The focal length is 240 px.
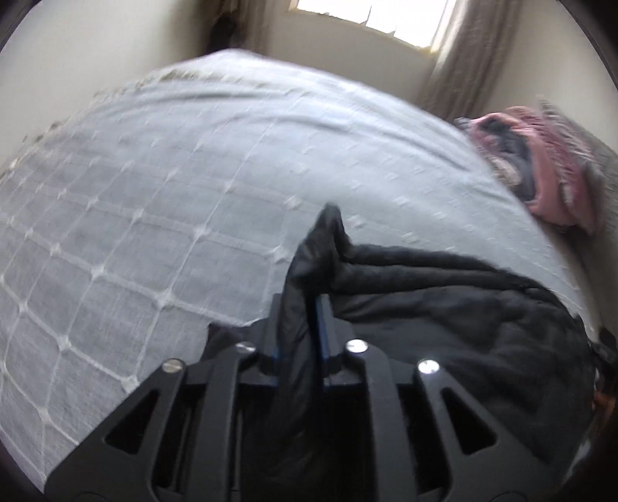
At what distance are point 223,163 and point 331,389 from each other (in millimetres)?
247

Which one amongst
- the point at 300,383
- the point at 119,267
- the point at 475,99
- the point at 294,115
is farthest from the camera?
the point at 475,99

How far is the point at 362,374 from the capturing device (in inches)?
2.70

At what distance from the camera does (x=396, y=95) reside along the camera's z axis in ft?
5.57

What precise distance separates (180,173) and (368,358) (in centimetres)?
23.6

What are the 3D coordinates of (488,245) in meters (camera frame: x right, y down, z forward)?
(0.292, -0.009, 0.286)

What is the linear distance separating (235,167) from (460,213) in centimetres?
34.2

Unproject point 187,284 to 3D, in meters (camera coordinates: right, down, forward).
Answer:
(-0.078, 0.022, 0.150)

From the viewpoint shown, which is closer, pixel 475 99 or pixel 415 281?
pixel 415 281

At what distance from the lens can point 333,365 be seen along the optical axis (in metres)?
0.07

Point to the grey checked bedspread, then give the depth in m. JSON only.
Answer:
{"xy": [155, 216], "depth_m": 0.176}

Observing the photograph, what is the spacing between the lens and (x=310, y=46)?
4.852ft

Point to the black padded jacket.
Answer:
(444, 305)

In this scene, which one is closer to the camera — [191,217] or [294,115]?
[191,217]

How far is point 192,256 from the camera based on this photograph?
0.540ft

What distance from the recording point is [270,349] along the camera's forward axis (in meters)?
0.08

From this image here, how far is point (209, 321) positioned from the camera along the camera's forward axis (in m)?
0.14

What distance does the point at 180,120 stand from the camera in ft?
0.96

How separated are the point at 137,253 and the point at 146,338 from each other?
68 mm
